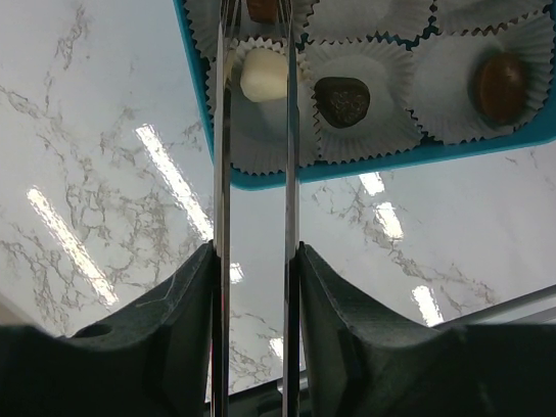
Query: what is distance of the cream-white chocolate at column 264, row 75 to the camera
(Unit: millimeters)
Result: 216 millimeters or so.
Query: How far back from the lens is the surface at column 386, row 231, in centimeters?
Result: Approximately 28.2 centimeters.
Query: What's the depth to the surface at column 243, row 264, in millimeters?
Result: The camera is 295 millimeters from the surface at column 243, row 264.
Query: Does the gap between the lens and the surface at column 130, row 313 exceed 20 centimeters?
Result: no
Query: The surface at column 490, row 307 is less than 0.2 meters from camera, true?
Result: no
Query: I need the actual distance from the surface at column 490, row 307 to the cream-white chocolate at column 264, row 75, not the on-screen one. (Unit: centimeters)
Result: It's about 23.7 centimeters.
